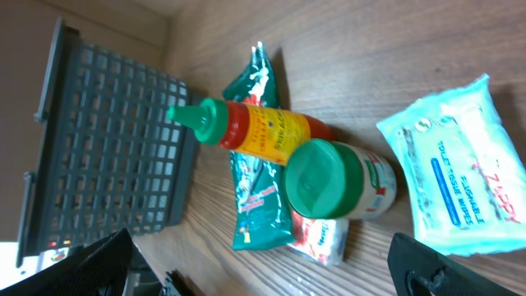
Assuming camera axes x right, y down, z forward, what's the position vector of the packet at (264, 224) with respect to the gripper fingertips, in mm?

(5, 60, 232)

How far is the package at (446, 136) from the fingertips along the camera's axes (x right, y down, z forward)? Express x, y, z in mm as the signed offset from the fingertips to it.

(138, -43, 100)

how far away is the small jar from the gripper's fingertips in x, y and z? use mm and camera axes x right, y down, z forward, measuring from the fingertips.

(60, -10, 104)

